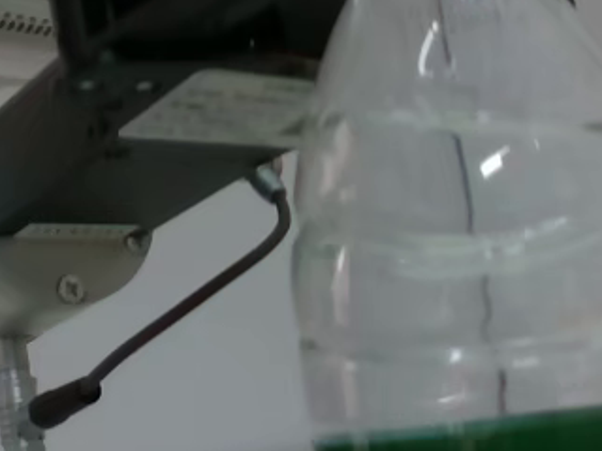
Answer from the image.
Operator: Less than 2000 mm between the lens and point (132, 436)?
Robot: Yes
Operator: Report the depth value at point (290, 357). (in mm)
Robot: I'd estimate 818 mm.
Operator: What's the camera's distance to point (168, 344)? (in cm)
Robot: Maybe 78.3 cm.
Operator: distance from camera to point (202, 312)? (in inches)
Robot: It's roughly 31.1 in from the lens.
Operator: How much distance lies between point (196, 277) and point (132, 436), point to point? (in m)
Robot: My estimate is 0.118 m.
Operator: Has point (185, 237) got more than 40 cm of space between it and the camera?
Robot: Yes
